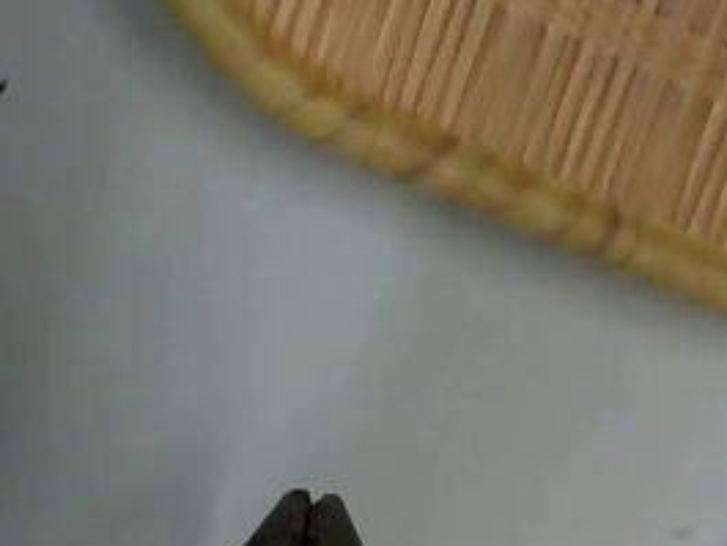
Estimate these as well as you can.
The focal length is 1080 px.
Depth to the surface at <432, 185>, please. Measure in centimetres.

17.2 centimetres

I'd like to know the distance between the surface at <42, 525> and the surface at <399, 58>. Measure in centimetres.

11.5 centimetres

I want to know how far the surface at <478, 519> is from the surface at <190, 487>. Measure in centimetres.

6.1 centimetres

Work out how far the surface at <432, 185> is from the surface at <517, 525>. Measure in centimetres.

8.8 centimetres

